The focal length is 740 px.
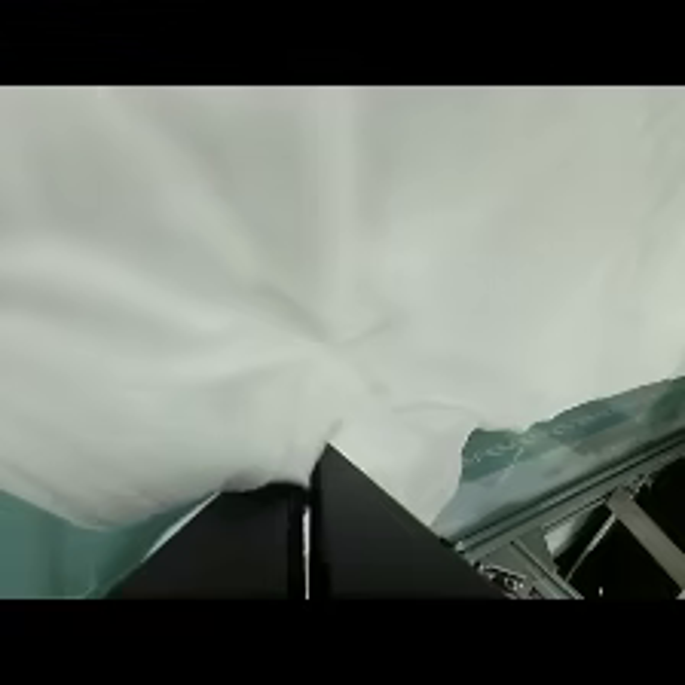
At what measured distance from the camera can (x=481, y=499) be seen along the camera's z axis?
41.0 cm

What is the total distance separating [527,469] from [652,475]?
242mm

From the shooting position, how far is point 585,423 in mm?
454

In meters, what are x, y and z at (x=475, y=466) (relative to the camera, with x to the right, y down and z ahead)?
(0.079, 0.057, 0.373)

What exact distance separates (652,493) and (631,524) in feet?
0.139

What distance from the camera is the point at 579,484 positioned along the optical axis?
1.713 feet

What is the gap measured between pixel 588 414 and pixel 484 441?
12.0 centimetres

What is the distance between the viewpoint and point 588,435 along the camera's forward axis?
1.555 ft

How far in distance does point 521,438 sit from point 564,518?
0.465 feet

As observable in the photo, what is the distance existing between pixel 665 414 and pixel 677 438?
0.091m

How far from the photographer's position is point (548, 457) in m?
0.446

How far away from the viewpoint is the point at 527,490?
0.457 meters

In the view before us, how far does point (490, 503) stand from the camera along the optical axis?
42.3cm

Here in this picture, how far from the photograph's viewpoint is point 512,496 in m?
0.443

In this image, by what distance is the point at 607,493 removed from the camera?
558 millimetres

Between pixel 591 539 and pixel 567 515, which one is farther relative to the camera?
pixel 591 539

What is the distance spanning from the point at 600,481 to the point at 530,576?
0.135 metres

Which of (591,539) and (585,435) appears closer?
(585,435)

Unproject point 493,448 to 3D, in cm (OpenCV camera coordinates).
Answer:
(8.9, 4.8, 37.5)

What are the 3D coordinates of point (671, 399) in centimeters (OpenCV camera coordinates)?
(26.8, 3.4, 55.9)
